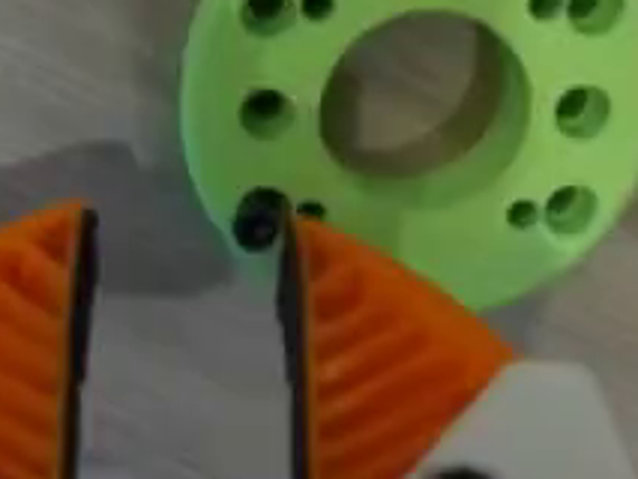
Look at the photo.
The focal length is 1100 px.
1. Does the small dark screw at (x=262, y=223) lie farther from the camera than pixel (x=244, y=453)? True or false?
false
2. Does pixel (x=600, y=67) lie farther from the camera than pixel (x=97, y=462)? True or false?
false
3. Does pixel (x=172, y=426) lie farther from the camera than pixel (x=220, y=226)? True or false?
true
